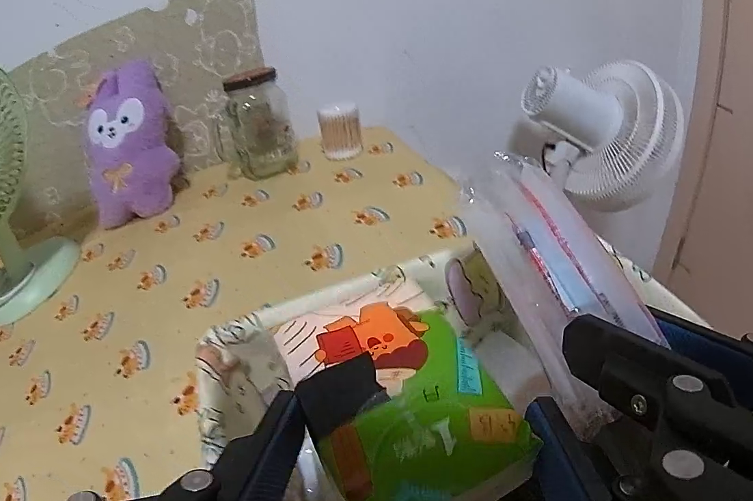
What's the cotton-swab tub's width?
Options: 124 mm | 57 mm
57 mm

Out of the cream cartoon-print storage box and the cotton-swab tub, which one is the farther away?
Options: the cream cartoon-print storage box | the cotton-swab tub
the cotton-swab tub

What depth would a depth sensor at the camera report for the purple plush toy?
Options: 940 mm | 436 mm
436 mm

